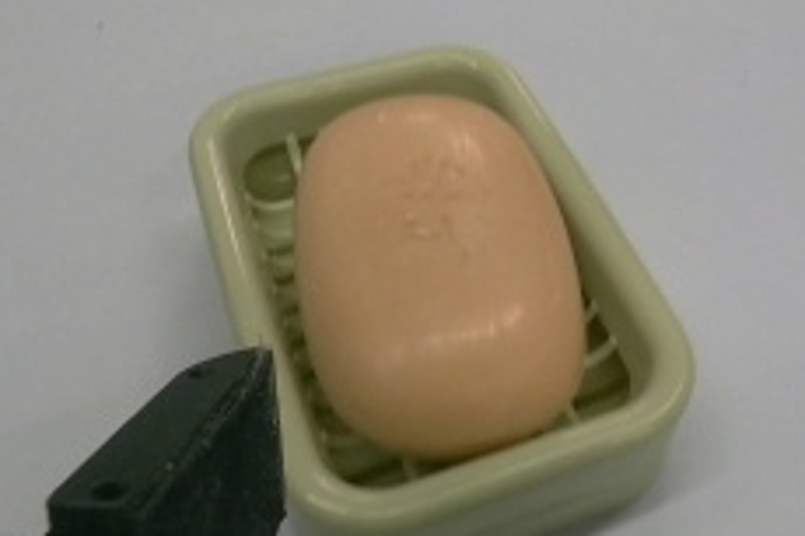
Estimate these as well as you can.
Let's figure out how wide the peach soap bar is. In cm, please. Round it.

6

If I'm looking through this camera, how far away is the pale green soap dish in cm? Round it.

14

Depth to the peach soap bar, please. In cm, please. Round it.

14

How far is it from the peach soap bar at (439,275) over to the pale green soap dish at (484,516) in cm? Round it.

5

